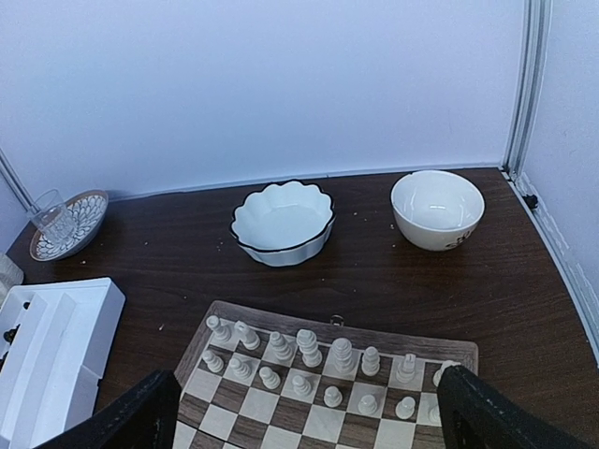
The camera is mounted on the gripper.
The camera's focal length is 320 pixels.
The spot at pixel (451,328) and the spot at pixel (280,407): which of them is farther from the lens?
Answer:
spot at pixel (451,328)
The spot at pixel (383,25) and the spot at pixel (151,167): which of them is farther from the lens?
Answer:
spot at pixel (151,167)
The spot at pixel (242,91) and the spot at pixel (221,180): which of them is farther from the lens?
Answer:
spot at pixel (221,180)
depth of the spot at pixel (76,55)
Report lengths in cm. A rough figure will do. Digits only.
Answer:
42
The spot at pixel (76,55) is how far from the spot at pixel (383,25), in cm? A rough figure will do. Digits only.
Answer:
54
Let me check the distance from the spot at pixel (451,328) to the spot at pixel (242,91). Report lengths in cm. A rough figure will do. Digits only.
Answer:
45
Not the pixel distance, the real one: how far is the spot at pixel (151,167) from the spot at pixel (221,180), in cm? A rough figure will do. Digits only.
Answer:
15
